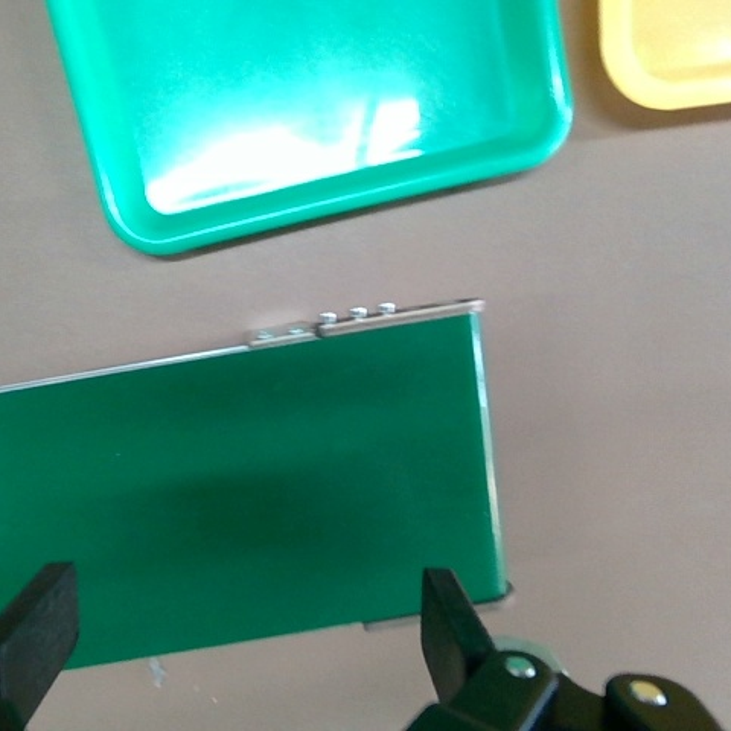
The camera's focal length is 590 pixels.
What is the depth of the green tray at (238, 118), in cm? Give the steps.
Physical span ≈ 25.5 cm
Edge pixels: (82, 127), (568, 127)
Span in pixels = 568 − 82 = 486 px
Distance = focal length × physical span / span in pixels = 590 × 25.5 / 486 = 31.0 cm
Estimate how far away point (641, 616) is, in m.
0.387
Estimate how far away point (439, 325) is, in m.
0.281
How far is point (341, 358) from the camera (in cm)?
28.0
